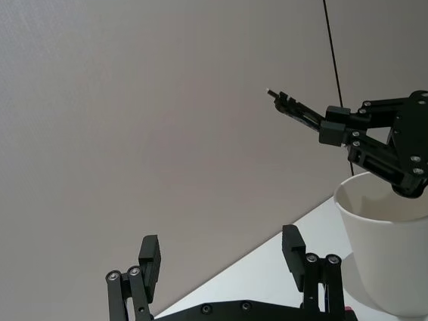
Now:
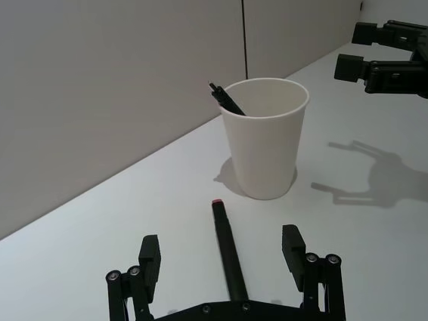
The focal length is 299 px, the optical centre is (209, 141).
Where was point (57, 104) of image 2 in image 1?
[174, 208]
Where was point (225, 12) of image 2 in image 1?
[321, 105]
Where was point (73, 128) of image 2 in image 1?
[186, 229]
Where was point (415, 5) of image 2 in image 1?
out of view
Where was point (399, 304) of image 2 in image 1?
out of view
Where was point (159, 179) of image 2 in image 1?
[270, 282]
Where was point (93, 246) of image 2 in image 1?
out of view
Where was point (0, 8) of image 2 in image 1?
[136, 133]
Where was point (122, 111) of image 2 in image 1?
[229, 210]
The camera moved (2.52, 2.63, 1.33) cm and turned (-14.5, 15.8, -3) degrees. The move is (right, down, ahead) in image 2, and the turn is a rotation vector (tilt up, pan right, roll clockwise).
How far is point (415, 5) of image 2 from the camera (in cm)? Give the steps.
In image 1: out of view, so can't triangulate
Depth by eye ≈ 59.2 cm
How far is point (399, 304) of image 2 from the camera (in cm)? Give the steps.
In image 1: out of view, so can't triangulate
Depth by eye ≈ 22.4 cm
